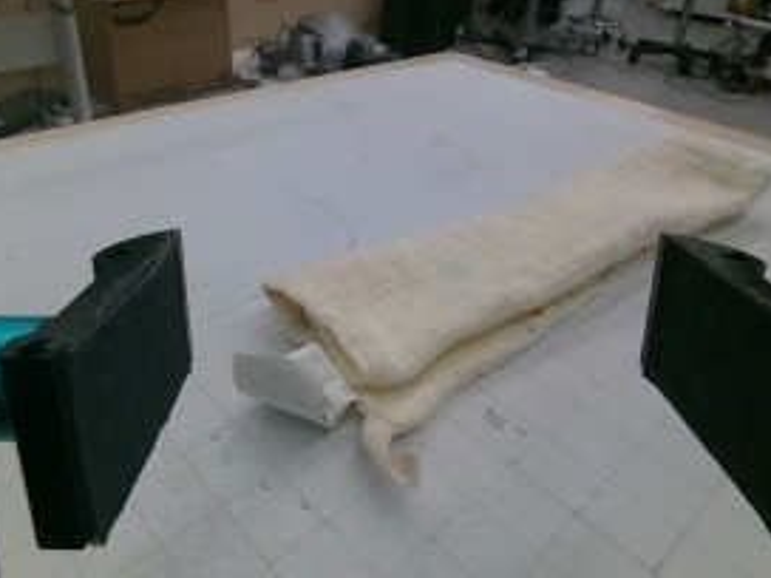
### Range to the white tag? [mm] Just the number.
196

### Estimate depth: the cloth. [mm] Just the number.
258

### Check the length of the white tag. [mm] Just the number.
41

